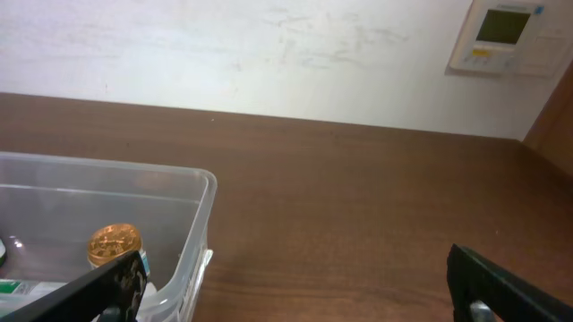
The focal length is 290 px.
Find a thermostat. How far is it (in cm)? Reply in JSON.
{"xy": [502, 25], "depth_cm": 51.7}
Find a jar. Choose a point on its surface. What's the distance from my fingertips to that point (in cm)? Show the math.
Where the fingertips would meet: pixel (283, 266), depth ≈ 9.5 cm
Jar: pixel (116, 240), depth ≈ 23.8 cm
Ahead = object depth − fingertip depth = 23.8 − 9.5 = 14.3 cm
Right of the fingertips ≈ -13.8 cm
Down from the fingertips ≈ 3.1 cm
Distance = √(ahead² + right² + down²) = √(14.3² + (-13.8)² + 3.1²) = 20.1 cm
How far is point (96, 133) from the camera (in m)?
0.491
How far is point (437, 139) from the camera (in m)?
0.613
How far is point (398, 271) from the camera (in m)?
0.312
